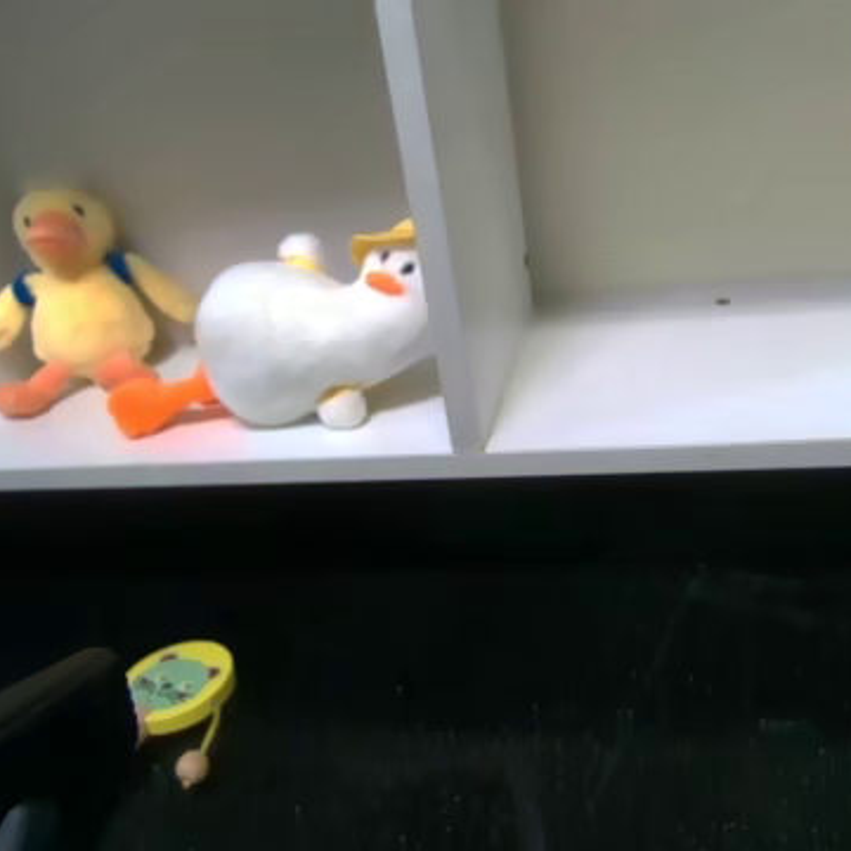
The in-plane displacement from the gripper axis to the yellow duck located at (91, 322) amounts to 23.0 cm left and 7.3 cm down.
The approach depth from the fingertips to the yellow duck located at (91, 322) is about 32.2 cm.
